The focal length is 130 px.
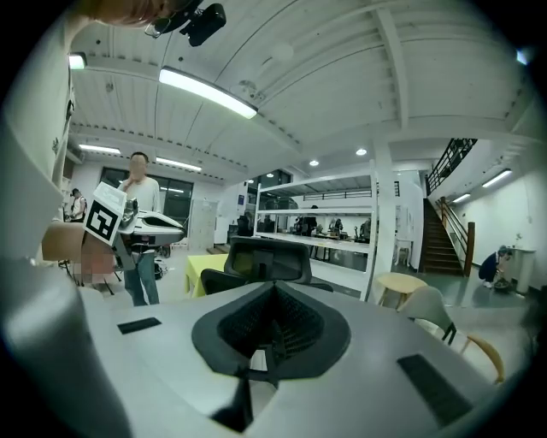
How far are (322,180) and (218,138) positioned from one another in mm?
2349

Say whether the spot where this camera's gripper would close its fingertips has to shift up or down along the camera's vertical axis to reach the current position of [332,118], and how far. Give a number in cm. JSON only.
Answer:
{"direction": "up", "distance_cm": 166.3}

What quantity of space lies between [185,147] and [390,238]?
4.478 metres

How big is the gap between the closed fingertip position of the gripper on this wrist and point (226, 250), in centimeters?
473.7

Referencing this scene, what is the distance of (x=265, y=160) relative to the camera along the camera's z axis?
3434 mm

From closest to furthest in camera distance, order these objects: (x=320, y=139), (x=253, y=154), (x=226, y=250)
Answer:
(x=320, y=139), (x=253, y=154), (x=226, y=250)

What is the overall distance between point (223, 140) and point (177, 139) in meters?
1.146

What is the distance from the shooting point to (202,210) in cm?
453.1

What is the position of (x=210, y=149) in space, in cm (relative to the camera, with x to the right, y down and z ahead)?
(-163.5, -176.1, 285.5)

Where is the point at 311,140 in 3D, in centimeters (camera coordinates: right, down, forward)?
(74.5, -159.3, 235.9)

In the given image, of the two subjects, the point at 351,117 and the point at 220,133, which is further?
the point at 220,133

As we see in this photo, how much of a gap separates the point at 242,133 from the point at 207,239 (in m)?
4.023

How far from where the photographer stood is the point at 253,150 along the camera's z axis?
9.717ft

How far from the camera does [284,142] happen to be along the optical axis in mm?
2198

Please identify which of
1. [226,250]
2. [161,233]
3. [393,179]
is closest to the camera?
[161,233]

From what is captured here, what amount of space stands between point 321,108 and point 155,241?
7.617 feet

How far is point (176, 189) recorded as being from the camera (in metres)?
4.307

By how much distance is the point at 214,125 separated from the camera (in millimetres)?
1989

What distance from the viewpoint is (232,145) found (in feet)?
8.840

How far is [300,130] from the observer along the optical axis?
2.094 m

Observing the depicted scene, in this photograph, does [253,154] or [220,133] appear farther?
[253,154]

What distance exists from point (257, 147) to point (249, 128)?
0.669m

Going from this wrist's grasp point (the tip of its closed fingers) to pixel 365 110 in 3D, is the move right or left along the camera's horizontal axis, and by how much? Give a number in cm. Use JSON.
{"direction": "right", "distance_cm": 133.5}

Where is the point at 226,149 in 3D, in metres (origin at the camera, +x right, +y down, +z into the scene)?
(-1.197, -1.724, 2.880)

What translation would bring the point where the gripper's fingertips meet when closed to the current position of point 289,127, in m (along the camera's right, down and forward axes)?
(0.265, -1.699, 1.951)

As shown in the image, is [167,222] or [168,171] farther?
[168,171]

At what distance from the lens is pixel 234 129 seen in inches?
84.71
